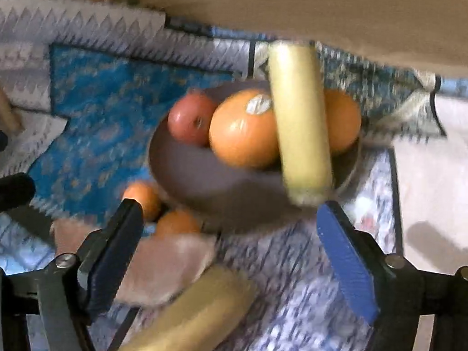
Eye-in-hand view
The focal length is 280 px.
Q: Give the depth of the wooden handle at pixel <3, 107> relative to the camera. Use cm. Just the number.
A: 31.3
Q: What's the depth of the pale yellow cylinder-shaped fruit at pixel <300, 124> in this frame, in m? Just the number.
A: 0.186
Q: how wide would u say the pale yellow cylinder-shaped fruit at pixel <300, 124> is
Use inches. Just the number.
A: 1.5
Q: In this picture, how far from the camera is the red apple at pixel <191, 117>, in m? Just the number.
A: 0.248
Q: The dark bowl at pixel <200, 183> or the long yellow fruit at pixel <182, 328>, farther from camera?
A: dark bowl
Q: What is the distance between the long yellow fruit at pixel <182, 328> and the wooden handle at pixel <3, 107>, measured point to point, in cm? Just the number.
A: 39.0
